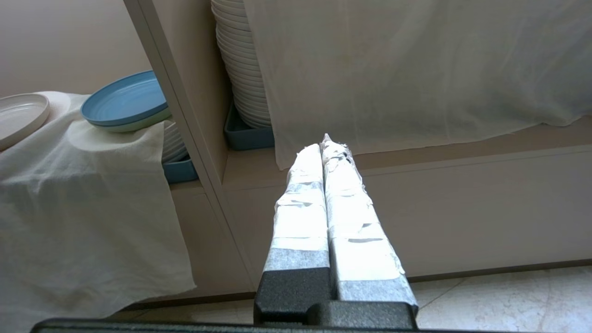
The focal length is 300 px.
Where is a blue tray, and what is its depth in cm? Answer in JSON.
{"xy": [179, 170], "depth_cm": 47.2}
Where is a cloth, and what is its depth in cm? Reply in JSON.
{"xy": [93, 251], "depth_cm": 50.3}
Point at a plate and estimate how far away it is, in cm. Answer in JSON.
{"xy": [128, 101], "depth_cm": 56.3}
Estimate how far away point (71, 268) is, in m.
0.509
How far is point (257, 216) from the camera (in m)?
0.524
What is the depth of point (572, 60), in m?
0.465
